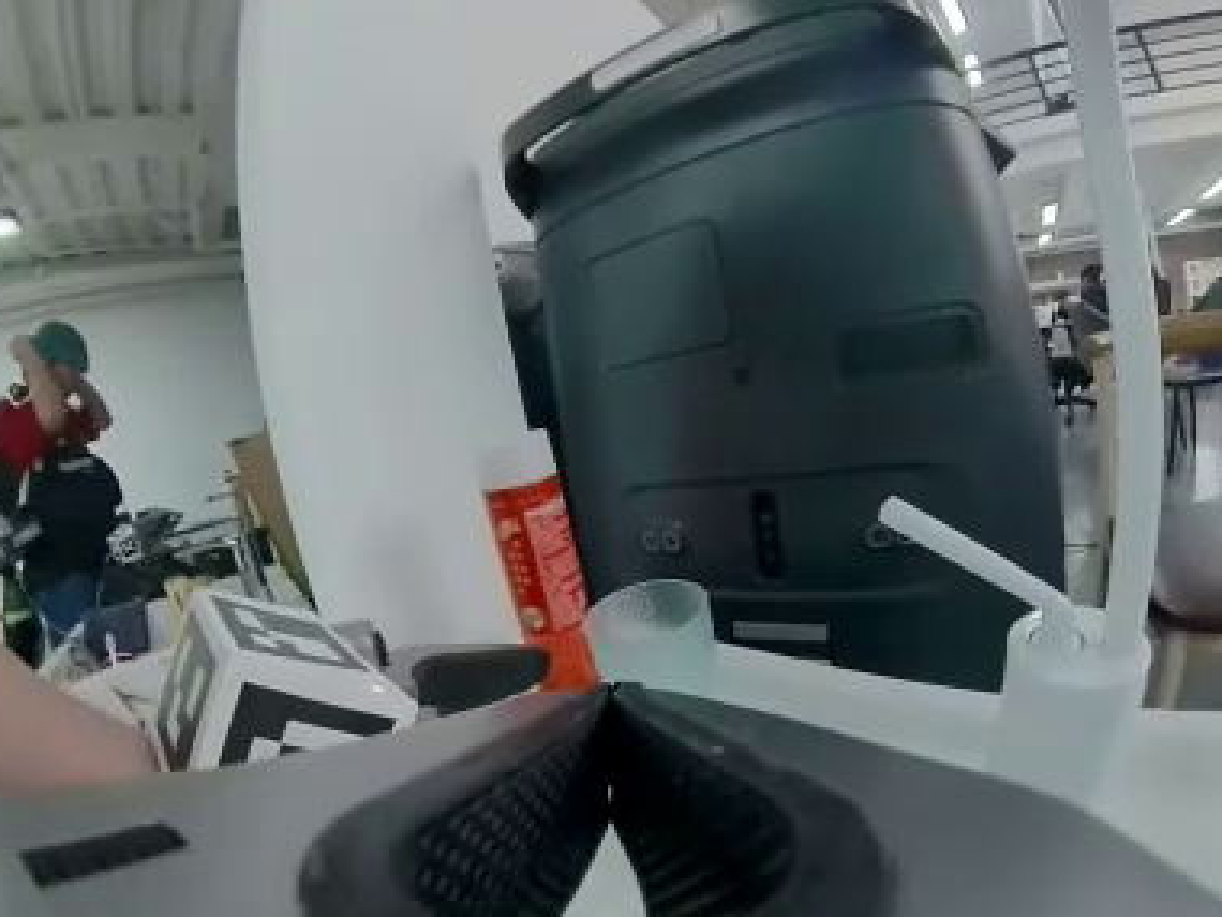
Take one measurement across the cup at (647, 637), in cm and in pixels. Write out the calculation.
Physical span ≈ 7.3 cm
Edges: (590, 637), (712, 637)
Span in pixels = 712 − 590 = 122 px
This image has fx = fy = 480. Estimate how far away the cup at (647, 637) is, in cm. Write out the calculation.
Depth = focal length × physical span / span in pixels = 480 × 7.3 / 122 = 28.7 cm
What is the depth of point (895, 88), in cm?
33.5
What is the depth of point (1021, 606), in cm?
34.0
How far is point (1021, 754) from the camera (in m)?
0.138
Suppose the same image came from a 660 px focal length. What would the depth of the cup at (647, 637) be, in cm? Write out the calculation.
Depth = focal length × physical span / span in pixels = 660 × 7.3 / 122 = 39.5 cm
